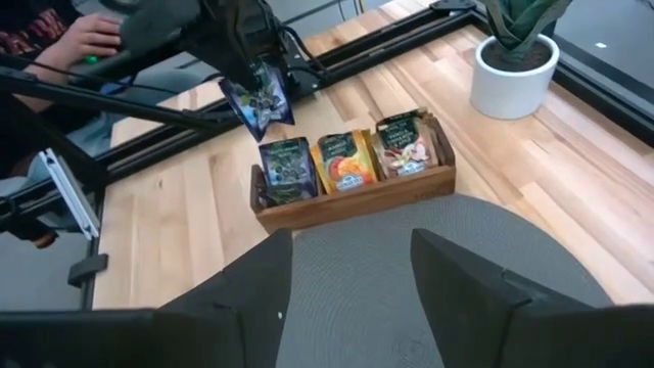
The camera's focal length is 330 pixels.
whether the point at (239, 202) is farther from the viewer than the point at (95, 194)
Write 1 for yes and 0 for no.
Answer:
0
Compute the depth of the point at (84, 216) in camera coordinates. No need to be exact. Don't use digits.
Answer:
Five hundred nineteen millimetres.
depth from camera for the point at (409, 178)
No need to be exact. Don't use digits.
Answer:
Three hundred eighty-two millimetres.
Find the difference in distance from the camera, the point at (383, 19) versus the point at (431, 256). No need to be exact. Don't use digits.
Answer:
Five hundred eighty-two millimetres.
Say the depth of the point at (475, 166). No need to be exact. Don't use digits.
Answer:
Four hundred twenty-seven millimetres.
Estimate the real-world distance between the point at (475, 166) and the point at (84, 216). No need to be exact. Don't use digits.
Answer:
Five hundred eighty-eight millimetres.
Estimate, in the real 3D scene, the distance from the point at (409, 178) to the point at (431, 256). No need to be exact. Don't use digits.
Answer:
Three hundred millimetres.
